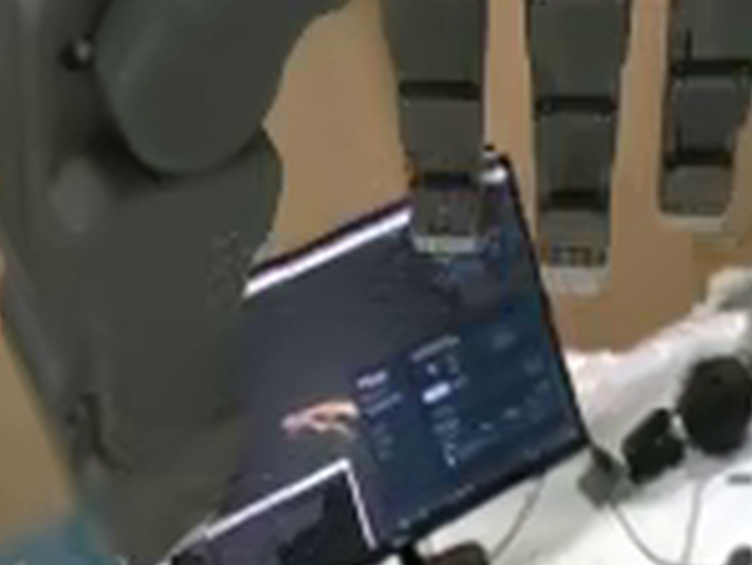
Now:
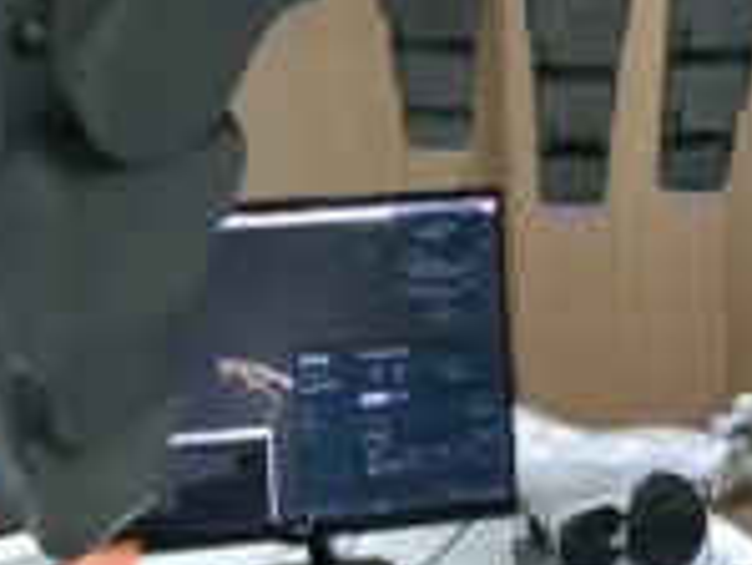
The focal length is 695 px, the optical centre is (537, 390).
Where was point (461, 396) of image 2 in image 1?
[513, 359]
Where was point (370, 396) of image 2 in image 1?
[432, 392]
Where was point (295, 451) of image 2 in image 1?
[375, 472]
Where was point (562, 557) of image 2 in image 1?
[631, 473]
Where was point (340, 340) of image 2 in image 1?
[392, 352]
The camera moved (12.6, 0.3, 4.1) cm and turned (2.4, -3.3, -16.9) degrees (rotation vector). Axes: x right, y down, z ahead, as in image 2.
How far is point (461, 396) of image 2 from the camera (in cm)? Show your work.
Match in image 1: (513, 359)
Lens distortion: small, but non-square pixels can throw off triangulation
Depth ≈ 91.1 cm
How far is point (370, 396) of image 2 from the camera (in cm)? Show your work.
Match in image 1: (432, 392)
Lens distortion: small
Corrected for the turn = (432, 392) rotated by (-2.4, 3.3, 16.9) degrees = (472, 396)
Disparity in x = 472 - 370 = 102 px
Pixels from centre = 472 - 537 = -65 px
Depth = (focal length * move right - pixels from centre * move ahead) / disparity = (695 * 12.6 - (-65) * 4.1) / 102 = (8757 - (-266.5)) / 102 = 9023.5 / 102 = 88.5 cm
